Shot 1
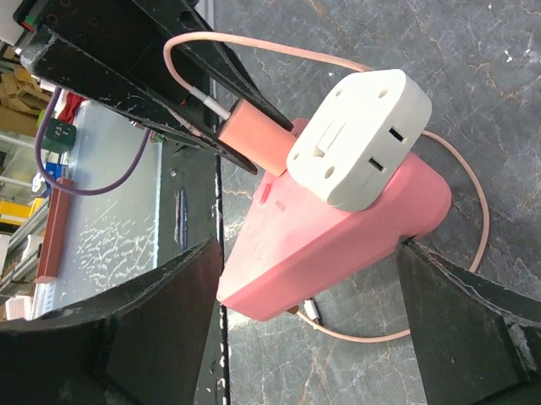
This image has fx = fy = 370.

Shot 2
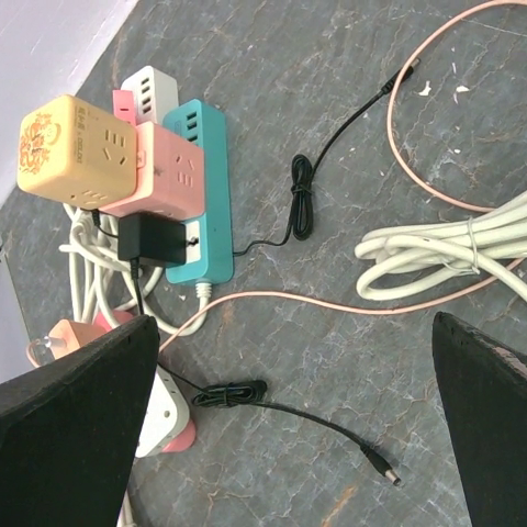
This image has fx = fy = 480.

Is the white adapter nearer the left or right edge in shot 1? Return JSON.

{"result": "right"}

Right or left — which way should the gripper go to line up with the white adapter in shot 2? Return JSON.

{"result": "left"}

